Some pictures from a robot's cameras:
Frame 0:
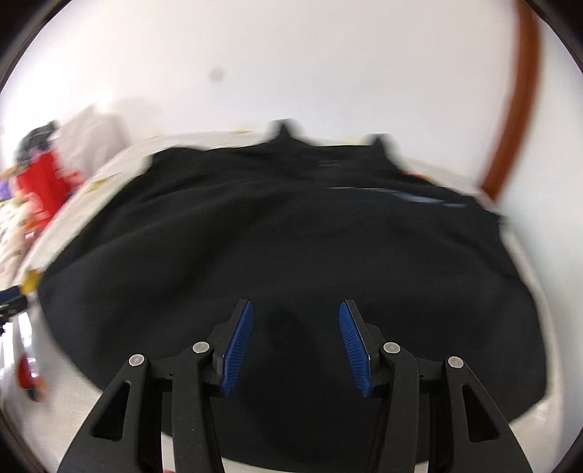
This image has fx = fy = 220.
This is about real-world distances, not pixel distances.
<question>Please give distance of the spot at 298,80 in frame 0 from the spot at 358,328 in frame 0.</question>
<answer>17.9 in</answer>
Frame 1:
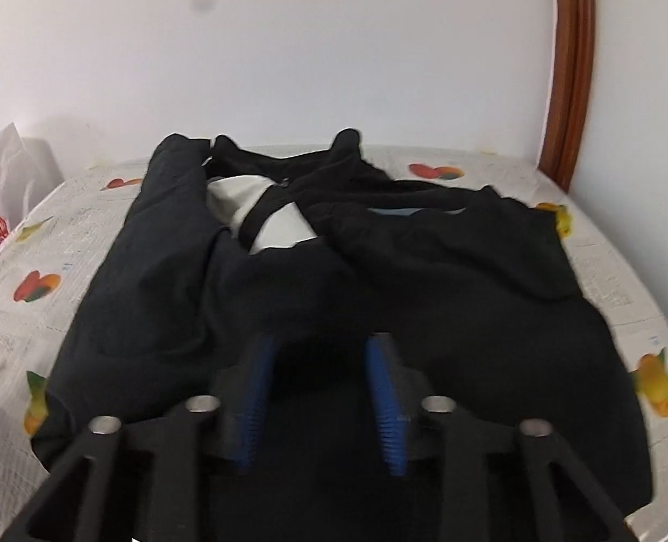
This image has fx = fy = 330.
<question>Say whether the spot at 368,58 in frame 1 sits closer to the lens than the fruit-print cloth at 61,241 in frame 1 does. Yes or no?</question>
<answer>no</answer>
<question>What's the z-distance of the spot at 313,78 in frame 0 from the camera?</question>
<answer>13.9 in</answer>
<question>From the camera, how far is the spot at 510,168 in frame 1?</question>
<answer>19.0 in</answer>
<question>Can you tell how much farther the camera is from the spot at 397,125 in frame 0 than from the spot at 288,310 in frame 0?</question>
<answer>10.1 in</answer>
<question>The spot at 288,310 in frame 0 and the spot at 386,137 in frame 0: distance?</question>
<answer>17.4 in</answer>
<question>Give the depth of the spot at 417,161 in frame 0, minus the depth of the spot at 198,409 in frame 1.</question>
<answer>14.5 in</answer>
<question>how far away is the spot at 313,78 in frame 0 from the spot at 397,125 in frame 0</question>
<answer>7.9 in</answer>
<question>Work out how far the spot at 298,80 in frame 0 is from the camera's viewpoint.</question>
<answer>14.1 in</answer>
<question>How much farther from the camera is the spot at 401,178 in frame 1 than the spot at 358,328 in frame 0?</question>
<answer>13.6 in</answer>
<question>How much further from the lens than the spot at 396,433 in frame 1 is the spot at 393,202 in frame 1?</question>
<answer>9.5 in</answer>
